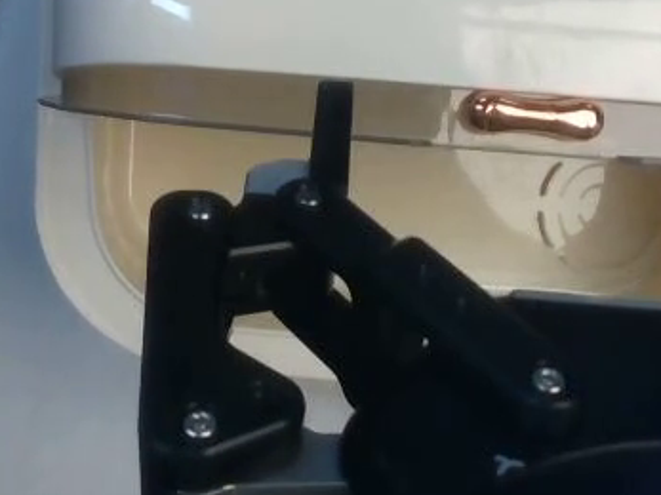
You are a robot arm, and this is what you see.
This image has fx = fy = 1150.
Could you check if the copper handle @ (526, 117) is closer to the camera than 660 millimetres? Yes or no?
Yes
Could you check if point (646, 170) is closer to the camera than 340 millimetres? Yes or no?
No
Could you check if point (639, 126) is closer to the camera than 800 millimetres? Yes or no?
Yes
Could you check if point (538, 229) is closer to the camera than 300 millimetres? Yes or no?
No
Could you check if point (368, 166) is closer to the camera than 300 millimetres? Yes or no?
No
